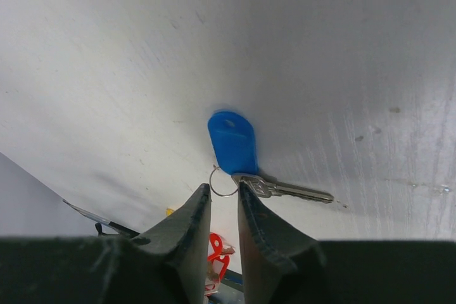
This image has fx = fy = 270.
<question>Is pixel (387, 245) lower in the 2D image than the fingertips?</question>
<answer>Yes</answer>
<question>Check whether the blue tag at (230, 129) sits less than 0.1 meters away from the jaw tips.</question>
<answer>Yes</answer>
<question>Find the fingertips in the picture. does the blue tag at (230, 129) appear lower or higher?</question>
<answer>Higher</answer>
